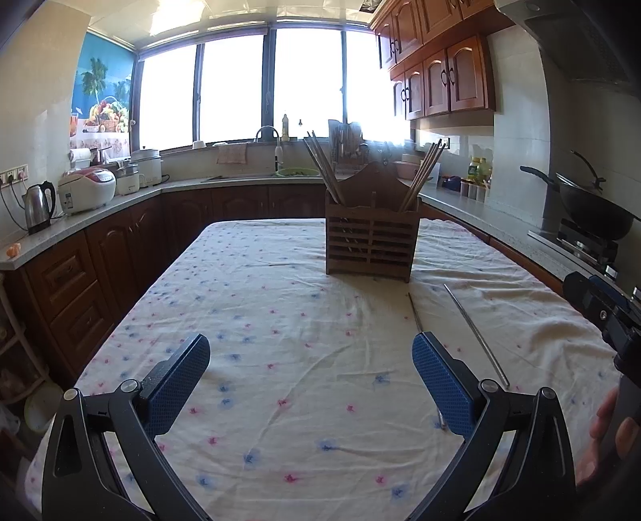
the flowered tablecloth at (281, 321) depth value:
11.4 in
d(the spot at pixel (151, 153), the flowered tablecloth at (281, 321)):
74.0 in
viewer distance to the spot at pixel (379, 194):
15.5 in
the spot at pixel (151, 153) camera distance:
57.7 in
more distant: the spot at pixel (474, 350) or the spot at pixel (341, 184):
The spot at pixel (341, 184)
